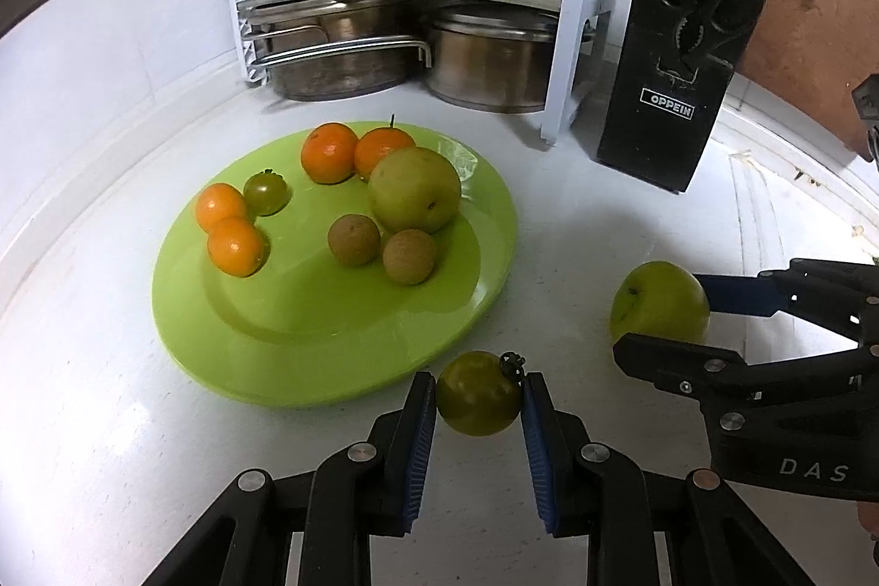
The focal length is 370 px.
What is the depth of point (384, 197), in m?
0.177
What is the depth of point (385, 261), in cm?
17.3
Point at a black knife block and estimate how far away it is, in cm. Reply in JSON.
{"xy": [692, 60], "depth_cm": 19.3}
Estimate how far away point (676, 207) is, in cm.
25.7
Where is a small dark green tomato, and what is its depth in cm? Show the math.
Position in the image: (480, 400)
Edge pixels: (452, 361), (501, 430)
Apparent size = sqrt((501 - 452)^2 + (430 - 361)^2) = 85 px
Real size ≈ 2.7 cm
Distance = focal length * real size / apparent size = 370 * 2.7 / 85 = 11.8 cm
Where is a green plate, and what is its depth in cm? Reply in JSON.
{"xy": [305, 332], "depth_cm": 16.2}
